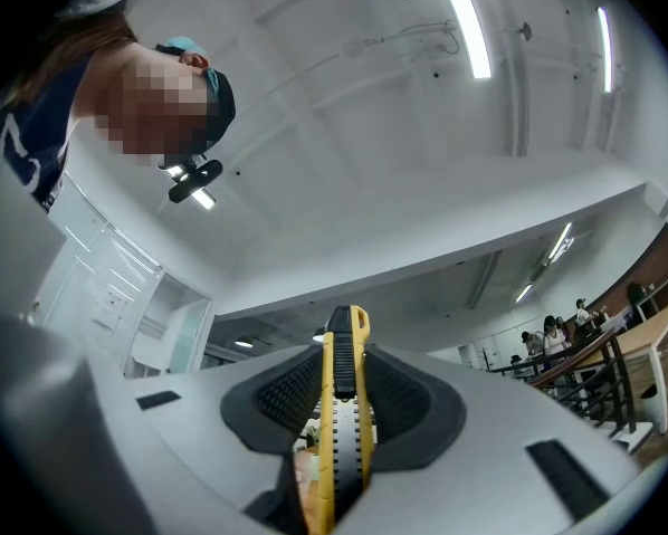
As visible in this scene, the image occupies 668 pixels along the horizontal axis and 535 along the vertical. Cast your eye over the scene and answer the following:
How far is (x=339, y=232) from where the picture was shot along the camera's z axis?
2.222 meters

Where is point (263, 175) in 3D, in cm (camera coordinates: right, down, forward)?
(-111.4, -141.9, 234.2)

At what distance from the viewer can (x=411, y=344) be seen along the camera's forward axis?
5.916 m

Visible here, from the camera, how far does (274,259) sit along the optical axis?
2.650m

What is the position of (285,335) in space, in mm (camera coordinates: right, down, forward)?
(-1942, 2711, 6372)

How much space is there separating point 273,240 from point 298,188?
41.79 inches

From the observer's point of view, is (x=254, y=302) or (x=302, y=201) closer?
(x=254, y=302)

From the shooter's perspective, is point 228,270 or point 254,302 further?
point 228,270

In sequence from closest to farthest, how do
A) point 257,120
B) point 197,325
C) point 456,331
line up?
point 257,120 → point 197,325 → point 456,331

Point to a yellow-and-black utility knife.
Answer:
(340, 428)

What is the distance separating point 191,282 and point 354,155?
3.264 metres

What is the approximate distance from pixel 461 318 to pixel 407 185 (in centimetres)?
596.2

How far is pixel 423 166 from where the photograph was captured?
2103mm

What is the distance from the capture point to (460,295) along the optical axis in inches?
189.23

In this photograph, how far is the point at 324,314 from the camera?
5.856 metres

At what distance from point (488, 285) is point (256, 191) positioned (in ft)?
21.572

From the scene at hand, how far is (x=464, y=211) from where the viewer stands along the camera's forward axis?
1.462 meters

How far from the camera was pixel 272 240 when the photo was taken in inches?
118.95
